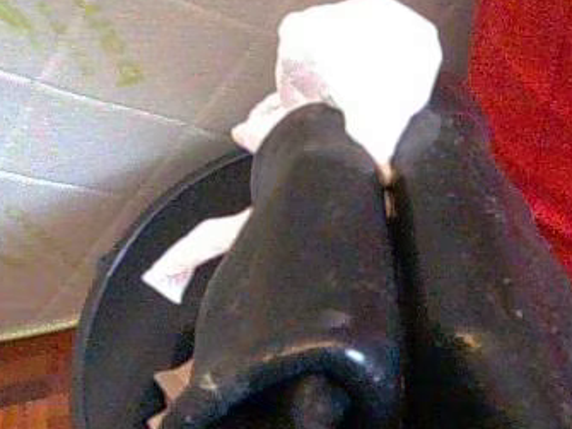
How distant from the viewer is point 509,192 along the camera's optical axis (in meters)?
0.069

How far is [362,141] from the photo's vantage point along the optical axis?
2.94 inches

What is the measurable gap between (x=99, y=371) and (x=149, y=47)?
0.207 meters

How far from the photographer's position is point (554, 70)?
308mm

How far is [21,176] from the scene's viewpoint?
0.521 metres

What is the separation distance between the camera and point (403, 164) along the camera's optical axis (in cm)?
7.2

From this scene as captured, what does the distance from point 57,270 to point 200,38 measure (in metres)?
0.312

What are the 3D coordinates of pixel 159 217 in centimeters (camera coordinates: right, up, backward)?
(-8.3, -0.2, -46.8)

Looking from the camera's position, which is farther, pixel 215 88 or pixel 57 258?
pixel 57 258

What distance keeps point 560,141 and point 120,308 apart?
300 millimetres

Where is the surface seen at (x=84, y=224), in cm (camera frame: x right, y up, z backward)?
(-16.6, -0.8, -58.8)

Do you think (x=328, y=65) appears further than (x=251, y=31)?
No

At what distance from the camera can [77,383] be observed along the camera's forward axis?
1.414ft

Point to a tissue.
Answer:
[361,60]

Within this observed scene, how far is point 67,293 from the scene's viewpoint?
0.689 meters

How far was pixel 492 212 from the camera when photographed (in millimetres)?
64

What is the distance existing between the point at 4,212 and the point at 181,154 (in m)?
0.152

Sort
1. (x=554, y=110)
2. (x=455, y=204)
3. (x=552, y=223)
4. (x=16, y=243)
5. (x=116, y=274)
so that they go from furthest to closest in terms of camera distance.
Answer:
(x=16, y=243), (x=116, y=274), (x=552, y=223), (x=554, y=110), (x=455, y=204)
